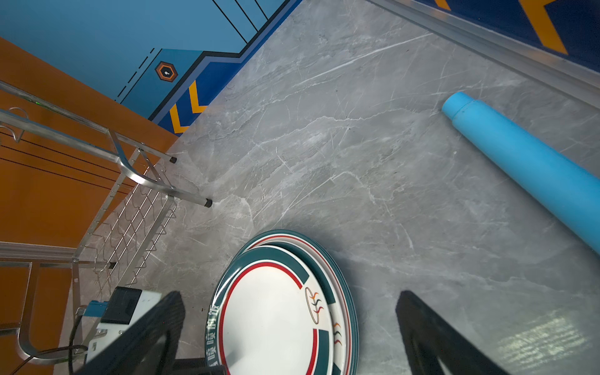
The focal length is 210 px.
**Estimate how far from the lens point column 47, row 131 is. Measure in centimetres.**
About 28.5 centimetres.

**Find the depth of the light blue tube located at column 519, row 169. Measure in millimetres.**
The depth is 179 millimetres.

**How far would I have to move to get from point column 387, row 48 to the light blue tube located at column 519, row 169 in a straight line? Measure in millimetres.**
My estimate is 238 millimetres.

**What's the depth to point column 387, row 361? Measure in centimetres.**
20.5 centimetres from the camera.

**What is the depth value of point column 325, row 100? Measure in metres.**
About 0.357 metres from the camera.

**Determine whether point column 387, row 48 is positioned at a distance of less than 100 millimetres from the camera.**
No.

